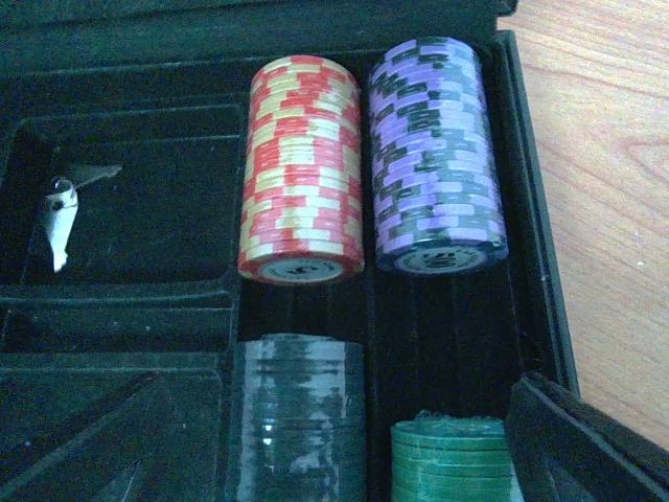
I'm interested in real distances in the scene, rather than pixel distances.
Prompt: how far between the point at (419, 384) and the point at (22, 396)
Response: About 5.5 inches

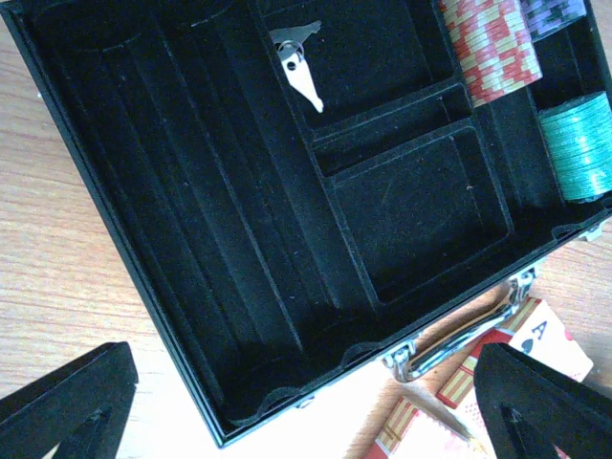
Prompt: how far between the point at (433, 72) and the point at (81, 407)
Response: About 9.0 inches

